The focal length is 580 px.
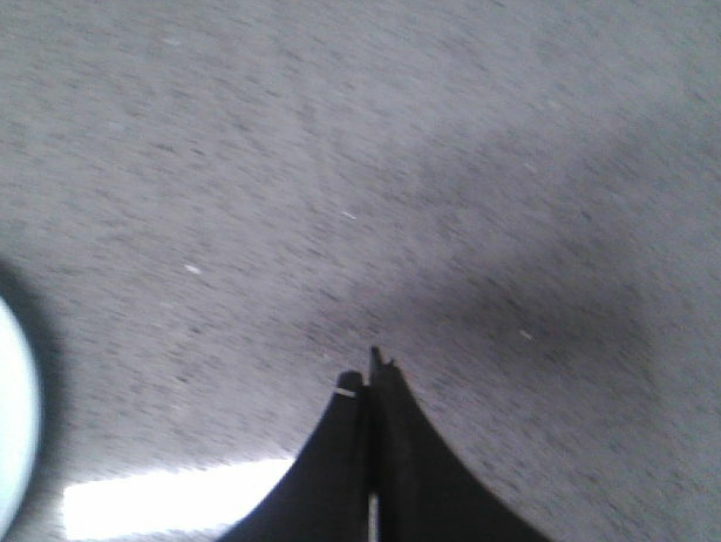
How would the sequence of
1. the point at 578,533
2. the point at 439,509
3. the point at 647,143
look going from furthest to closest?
the point at 647,143 > the point at 578,533 > the point at 439,509

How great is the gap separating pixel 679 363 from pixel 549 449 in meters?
0.078

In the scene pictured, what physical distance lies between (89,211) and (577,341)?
25.8 centimetres

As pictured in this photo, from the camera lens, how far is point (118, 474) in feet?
0.929

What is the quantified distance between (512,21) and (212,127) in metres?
0.173

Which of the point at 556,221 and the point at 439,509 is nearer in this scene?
the point at 439,509

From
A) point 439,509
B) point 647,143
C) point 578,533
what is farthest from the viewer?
point 647,143

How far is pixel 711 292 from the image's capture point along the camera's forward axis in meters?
0.293

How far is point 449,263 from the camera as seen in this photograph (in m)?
0.296

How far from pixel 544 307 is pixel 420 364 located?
69 millimetres

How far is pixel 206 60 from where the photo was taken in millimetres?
313

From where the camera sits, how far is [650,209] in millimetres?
299

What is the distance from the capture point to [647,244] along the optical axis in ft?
0.973

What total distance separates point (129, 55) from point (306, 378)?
0.199 m

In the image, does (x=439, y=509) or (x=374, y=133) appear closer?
(x=439, y=509)

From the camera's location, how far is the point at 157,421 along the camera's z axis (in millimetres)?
286

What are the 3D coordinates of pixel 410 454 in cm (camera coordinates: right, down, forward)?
(0.7, 2.6, 8.2)

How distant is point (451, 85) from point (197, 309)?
7.04 inches

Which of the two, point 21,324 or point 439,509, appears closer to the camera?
point 439,509

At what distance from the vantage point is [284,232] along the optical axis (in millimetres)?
299

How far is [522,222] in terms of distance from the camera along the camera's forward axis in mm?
299

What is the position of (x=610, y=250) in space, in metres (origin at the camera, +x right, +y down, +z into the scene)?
(0.128, -0.011, 0.296)

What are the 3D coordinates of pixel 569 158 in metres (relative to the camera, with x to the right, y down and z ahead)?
(0.110, -0.059, 0.303)
